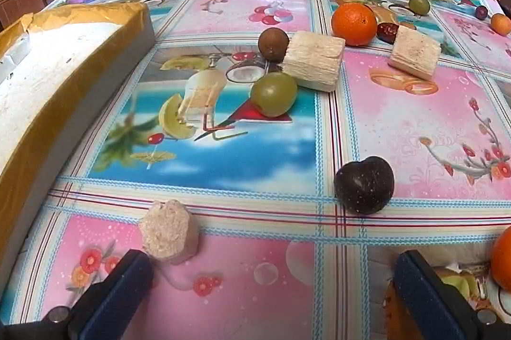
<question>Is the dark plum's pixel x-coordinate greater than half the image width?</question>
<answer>yes</answer>
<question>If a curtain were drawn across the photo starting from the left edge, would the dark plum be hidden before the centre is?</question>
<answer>no</answer>
